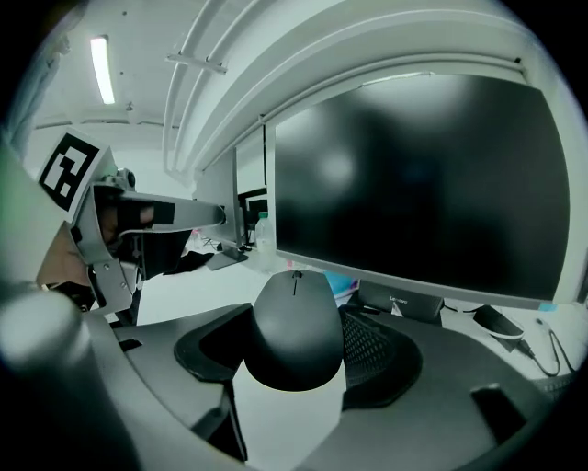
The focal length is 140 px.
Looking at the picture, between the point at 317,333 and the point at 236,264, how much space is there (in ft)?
1.90

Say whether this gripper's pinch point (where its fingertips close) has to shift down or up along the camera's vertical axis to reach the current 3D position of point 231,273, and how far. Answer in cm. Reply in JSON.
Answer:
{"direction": "down", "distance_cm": 9.2}

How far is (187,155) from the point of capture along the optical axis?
1.72 meters

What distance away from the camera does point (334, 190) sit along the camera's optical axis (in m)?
0.21

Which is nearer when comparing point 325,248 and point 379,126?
point 379,126

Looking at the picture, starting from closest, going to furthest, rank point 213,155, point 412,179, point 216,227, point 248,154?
point 412,179, point 216,227, point 248,154, point 213,155

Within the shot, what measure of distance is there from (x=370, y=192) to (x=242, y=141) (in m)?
1.50

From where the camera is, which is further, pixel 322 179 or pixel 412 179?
pixel 322 179

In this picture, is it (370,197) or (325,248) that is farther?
(325,248)

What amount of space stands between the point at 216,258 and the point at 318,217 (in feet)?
1.96

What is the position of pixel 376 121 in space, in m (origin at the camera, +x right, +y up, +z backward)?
(0.116, 0.162, -0.148)

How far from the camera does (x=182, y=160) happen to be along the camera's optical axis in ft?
6.24

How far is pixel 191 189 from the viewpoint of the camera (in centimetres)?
213.7

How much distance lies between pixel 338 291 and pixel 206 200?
67.7 cm

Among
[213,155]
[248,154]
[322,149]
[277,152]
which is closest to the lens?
[322,149]

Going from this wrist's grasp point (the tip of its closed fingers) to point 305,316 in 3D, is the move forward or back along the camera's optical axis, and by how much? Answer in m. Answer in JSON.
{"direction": "back", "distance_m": 0.032}

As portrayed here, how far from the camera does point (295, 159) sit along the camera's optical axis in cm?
25.5

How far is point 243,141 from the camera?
3.900 feet

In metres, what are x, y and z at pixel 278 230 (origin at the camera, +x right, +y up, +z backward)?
(-0.037, 0.012, -0.313)

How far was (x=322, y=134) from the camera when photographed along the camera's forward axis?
20.7cm

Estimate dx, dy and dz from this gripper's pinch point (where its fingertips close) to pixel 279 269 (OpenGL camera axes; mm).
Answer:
(-50, -75, -400)

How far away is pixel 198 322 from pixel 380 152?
249 mm

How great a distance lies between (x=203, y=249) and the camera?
82.0cm

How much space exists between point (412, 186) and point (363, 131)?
106mm

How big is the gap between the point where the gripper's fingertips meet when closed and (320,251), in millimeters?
151

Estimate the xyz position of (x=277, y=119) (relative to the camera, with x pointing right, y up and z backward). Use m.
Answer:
(-0.135, 0.873, -0.857)

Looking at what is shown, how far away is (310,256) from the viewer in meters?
0.26
